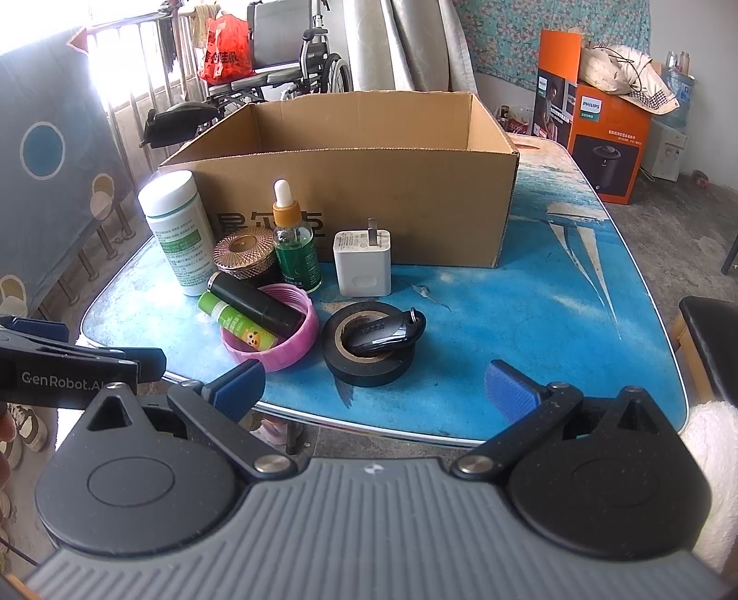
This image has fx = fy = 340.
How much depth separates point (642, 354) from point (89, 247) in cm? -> About 87.9 centimetres
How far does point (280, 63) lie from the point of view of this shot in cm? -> About 153.5 centimetres
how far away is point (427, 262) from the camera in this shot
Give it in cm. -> About 32.3 centimetres
